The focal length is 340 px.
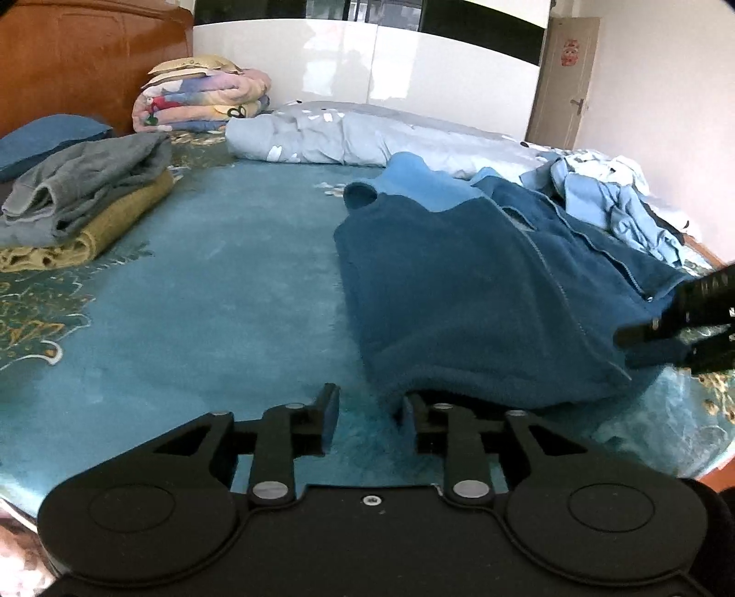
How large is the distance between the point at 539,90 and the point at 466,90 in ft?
6.890

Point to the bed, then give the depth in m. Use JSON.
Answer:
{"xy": [206, 285], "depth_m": 0.276}

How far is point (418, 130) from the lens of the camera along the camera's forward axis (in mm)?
770

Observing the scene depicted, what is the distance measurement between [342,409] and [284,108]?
1.425 metres

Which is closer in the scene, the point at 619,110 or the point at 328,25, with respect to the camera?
the point at 328,25

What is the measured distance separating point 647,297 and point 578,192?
34.7cm

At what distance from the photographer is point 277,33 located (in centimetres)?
137.0

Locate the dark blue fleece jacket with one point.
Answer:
(482, 285)

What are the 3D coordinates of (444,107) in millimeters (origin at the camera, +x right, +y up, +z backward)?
(412, 1182, -1749)

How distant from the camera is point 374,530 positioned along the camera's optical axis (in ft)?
0.167

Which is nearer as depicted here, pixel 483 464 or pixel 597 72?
pixel 483 464

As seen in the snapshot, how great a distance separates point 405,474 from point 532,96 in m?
2.309

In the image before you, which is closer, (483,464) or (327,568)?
(327,568)

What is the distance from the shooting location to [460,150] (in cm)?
70.6

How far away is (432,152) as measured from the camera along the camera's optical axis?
26.55 inches

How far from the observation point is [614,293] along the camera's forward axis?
13.18 inches

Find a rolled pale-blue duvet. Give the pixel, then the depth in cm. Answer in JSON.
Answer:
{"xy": [358, 138], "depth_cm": 64.8}

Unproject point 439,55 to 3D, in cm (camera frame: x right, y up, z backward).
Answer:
(37.3, 144.3, -154.8)

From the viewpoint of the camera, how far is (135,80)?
0.772 m

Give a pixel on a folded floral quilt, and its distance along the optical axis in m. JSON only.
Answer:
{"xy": [202, 97], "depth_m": 0.864}

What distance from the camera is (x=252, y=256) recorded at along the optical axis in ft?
1.072
